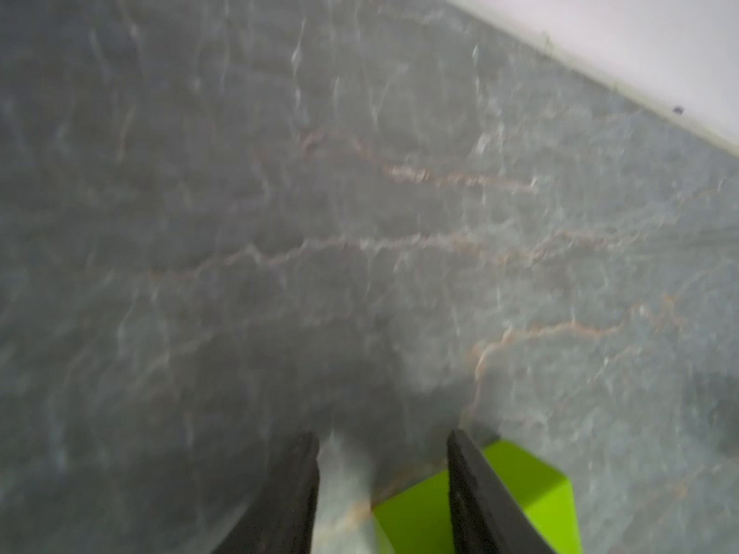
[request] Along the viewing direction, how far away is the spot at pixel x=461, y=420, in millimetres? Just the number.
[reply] 120
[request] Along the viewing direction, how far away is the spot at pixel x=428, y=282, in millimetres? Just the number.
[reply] 117
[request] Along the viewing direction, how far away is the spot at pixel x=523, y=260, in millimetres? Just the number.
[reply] 136
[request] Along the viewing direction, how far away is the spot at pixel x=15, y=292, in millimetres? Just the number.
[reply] 76
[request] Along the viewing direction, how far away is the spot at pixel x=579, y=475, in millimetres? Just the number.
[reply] 145
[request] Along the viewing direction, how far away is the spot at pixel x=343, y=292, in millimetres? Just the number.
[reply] 105
